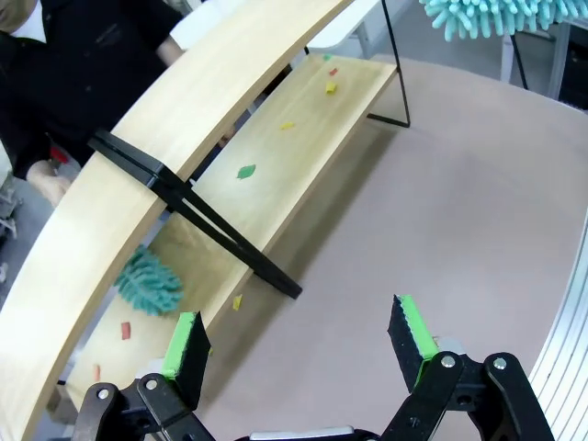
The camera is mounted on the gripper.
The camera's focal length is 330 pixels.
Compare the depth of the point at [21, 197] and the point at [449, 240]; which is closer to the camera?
The point at [449, 240]
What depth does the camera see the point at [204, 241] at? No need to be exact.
48 cm
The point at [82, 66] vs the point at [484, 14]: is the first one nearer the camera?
No
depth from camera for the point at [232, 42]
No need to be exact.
38 cm
